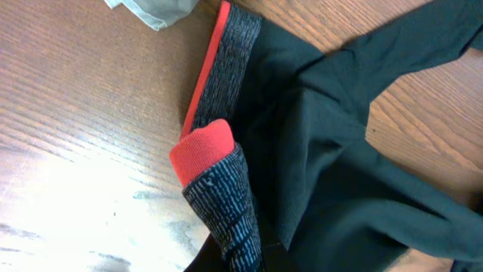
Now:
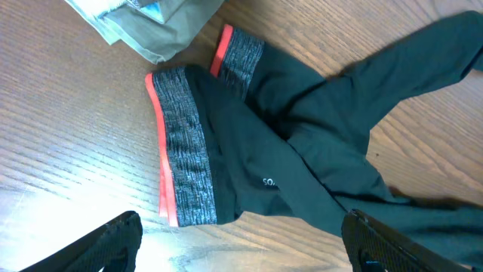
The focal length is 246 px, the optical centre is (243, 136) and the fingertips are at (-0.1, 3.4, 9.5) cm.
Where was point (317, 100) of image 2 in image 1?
[319, 72]
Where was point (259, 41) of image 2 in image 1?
[257, 17]
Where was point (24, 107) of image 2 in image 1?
[26, 68]
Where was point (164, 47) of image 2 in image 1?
[165, 13]
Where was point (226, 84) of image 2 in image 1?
[224, 60]
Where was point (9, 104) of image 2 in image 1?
[11, 65]
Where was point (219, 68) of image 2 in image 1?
[218, 44]
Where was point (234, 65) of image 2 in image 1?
[232, 42]
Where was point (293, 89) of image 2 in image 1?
[293, 64]
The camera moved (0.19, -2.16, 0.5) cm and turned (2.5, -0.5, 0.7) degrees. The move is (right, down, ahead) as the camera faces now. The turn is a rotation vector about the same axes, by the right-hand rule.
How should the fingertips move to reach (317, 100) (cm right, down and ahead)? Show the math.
Match in image 1: (319, 72)
Lens distortion: small
Without the rotation = (319, 72) rotated by (-2.5, 0.5, -0.7) degrees = (320, 82)
Shift in y = 82 − 100 = -18 px
Pixels from centre = 82 − 136 = -54 px
Depth = (focal length × move down − pixels from centre × move ahead) ÷ shift = (246 × (-2.16) − (-54) × 0.5) ÷ (-18) = (-531.36 − (-27)) ÷ (-18) = -504.36 ÷ (-18) = 28.0 cm
Right of the camera = (x − centre x) × depth ÷ focal length = (317 − 243) × 28.0 ÷ 246 = 8.4 cm
Down from the camera = (y − centre y) × depth ÷ focal length = (100 − 136) × 28.0 ÷ 246 = -4.1 cm
From the fingertips = (right, down, depth) − fingertips = (8.4, -4.1, 28.0) − (-0.1, 3.4, 9.5) = (8.5, -7.5, 18.5) cm
Is that point where the fingertips would close? no
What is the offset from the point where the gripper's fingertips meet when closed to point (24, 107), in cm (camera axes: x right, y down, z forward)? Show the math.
Match in image 1: (26, 68)
Lens distortion: small
Without the rotation = (26, 68) rotated by (-2.5, 0.5, -0.7) degrees = (31, 82)
Shift in y = 82 − 107 = -25 px
Pixels from centre = 82 − 136 = -54 px
Depth = (focal length × move down − pixels from centre × move ahead) ÷ shift = (246 × (-2.16) − (-54) × 0.5) ÷ (-25) = (-531.36 − (-27)) ÷ (-25) = -504.36 ÷ (-25) = 20.2 cm
Right of the camera ≈ -18.3 cm
Down from the camera ≈ -2.4 cm
From the fingertips = (right, down, depth) − fingertips = (-18.3, -2.4, 20.2) − (-0.1, 3.4, 9.5) = (-18.2, -5.8, 10.7) cm
Is that point where the fingertips would close? no
